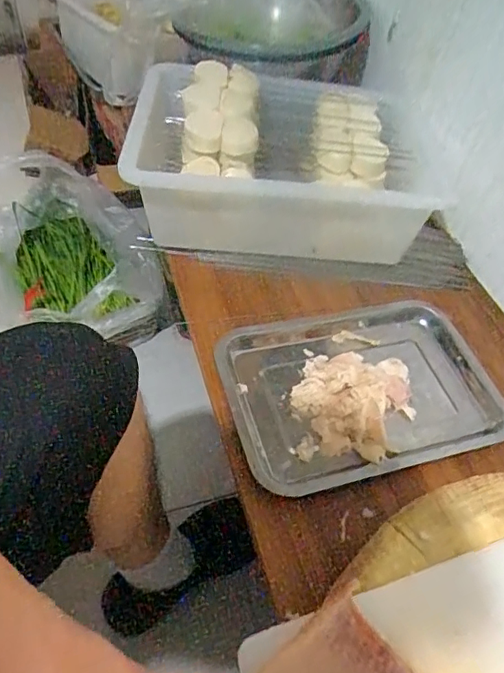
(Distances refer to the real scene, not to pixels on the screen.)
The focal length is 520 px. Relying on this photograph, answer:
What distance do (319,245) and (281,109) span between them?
20.8 cm

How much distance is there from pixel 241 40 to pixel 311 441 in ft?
1.98

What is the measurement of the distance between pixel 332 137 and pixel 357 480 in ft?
1.43

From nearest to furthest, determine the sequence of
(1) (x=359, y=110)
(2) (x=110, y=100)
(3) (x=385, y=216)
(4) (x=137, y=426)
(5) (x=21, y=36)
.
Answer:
(4) (x=137, y=426), (3) (x=385, y=216), (1) (x=359, y=110), (2) (x=110, y=100), (5) (x=21, y=36)

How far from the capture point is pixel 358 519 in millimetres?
512

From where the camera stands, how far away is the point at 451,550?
1.437 feet

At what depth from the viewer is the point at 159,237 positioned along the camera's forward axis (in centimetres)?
68.4

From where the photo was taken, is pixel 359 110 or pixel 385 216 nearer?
pixel 385 216

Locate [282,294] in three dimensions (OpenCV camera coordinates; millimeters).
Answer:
(45, -62, 756)

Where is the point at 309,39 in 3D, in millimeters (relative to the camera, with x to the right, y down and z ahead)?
(87, -447, 779)

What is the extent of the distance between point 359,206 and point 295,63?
11.58 inches

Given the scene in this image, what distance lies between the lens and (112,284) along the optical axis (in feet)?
2.64

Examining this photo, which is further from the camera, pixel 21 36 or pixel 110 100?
pixel 21 36

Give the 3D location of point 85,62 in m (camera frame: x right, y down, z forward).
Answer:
(-0.382, -0.626, 1.183)

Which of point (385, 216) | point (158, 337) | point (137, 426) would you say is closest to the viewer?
point (137, 426)

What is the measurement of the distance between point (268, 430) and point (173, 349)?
0.46 m

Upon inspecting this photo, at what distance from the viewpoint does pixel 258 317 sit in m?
0.79

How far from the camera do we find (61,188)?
1.01 m

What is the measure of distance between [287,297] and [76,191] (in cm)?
52.5

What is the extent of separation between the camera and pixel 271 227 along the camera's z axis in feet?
2.20

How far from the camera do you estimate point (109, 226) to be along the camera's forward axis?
1.01 m

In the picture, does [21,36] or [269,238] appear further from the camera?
[21,36]

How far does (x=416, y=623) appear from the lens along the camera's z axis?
0.38m
